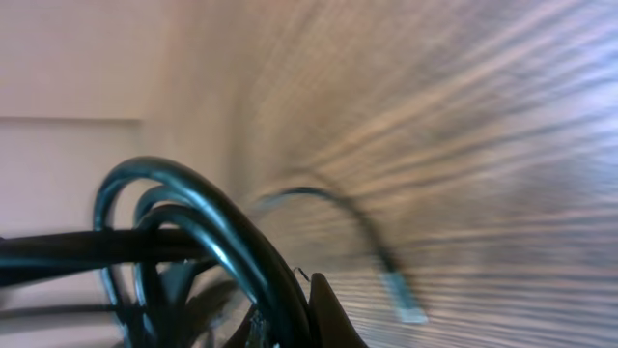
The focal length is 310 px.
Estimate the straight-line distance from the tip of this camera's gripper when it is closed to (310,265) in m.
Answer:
0.158

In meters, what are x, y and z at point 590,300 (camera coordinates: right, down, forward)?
(0.097, 0.044, 0.107)

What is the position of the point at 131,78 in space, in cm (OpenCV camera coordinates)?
(-38.9, -20.9, 69.4)

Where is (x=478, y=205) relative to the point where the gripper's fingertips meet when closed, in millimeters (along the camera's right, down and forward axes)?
(74, -21, 40)

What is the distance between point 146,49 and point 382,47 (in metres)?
0.604

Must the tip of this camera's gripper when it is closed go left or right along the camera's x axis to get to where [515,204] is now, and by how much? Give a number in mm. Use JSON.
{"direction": "right", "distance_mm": 83}

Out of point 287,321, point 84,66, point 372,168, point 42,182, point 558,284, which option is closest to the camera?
point 287,321

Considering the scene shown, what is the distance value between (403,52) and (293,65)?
0.101 metres

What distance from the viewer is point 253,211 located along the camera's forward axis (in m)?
0.326

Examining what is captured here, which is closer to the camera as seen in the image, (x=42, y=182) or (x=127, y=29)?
(x=127, y=29)

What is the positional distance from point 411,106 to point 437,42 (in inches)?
1.22

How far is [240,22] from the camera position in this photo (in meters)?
0.302

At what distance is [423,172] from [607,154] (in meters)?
0.068

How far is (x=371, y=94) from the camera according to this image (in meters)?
0.177

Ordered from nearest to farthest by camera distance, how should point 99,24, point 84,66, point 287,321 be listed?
point 287,321, point 99,24, point 84,66

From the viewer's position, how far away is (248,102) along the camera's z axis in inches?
12.09

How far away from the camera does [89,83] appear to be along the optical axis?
676mm

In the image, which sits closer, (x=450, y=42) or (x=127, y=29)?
(x=450, y=42)

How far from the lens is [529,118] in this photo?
115 millimetres

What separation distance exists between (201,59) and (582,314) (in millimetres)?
427

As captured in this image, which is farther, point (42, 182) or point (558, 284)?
point (42, 182)

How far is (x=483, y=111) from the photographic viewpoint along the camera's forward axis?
129 millimetres

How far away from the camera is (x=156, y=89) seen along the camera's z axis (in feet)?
2.167

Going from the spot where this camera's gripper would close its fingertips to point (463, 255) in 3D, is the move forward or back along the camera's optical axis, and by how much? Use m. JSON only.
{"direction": "forward", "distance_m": 0.048}

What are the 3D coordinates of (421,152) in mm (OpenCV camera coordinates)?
(57, -10, 155)

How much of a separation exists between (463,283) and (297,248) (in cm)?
14.2

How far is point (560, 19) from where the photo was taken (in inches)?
4.14
